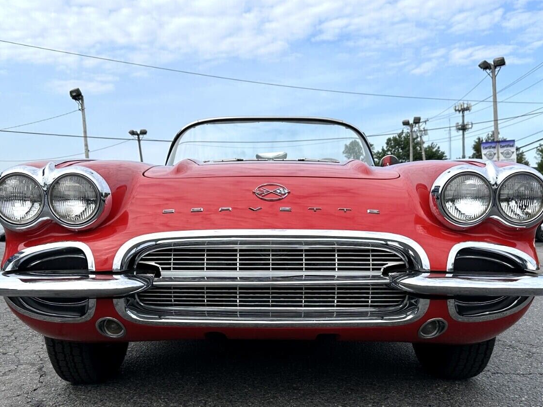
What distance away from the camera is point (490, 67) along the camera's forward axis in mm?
19940

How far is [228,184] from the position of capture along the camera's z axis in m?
2.15

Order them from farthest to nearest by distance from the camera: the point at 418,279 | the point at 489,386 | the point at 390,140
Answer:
the point at 390,140
the point at 489,386
the point at 418,279

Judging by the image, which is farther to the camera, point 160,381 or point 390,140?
point 390,140

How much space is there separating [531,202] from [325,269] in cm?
88

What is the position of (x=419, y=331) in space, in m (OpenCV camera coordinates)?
(0.56, 0.49, 1.92)

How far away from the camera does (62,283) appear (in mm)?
1834

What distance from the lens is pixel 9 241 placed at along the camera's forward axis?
205cm

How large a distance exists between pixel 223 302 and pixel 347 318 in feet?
1.50

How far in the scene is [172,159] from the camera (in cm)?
344

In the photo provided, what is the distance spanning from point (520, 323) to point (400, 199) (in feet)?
7.33

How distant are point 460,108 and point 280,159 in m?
59.3

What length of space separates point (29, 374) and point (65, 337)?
752mm

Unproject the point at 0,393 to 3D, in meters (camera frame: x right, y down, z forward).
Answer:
(-1.21, 0.85, 2.26)

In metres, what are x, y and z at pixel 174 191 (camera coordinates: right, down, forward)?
(-0.40, -0.05, 2.11)

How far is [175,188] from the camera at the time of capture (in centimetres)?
213

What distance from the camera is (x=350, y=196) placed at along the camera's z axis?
2.07 meters

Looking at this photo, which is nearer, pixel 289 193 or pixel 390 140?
pixel 289 193

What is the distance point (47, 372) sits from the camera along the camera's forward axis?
254 centimetres

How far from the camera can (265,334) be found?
191 centimetres

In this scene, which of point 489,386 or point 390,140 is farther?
point 390,140

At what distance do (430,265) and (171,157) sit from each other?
2.09 m

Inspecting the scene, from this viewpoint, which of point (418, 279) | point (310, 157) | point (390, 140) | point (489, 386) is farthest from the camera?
point (390, 140)
